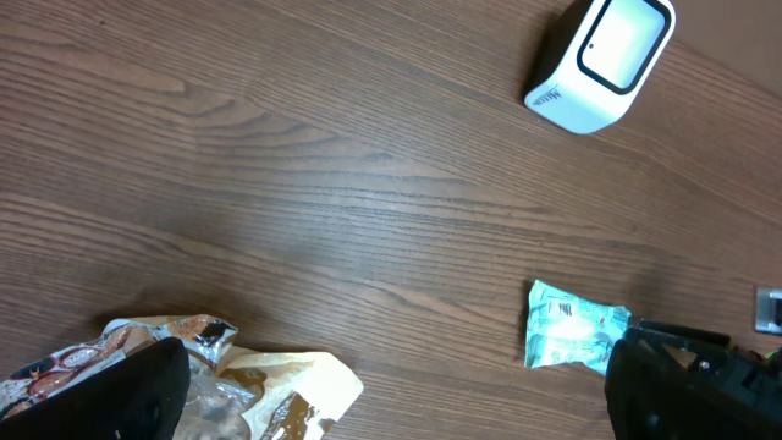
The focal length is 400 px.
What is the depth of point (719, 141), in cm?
50.9
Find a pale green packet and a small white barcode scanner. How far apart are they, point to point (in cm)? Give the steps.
Pale green packet: pixel (577, 328), depth ≈ 41.8 cm
Small white barcode scanner: pixel (609, 36), depth ≈ 36.3 cm
Difference across the image ≈ 28.4 cm
Depth difference = 41.8 - 36.3 = 5.5 cm
Distance = √(difference across the image² + depth difference²) = √(28.4² + 5.5²) = 28.9 cm
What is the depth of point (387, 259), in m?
0.377
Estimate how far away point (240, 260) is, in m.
0.339
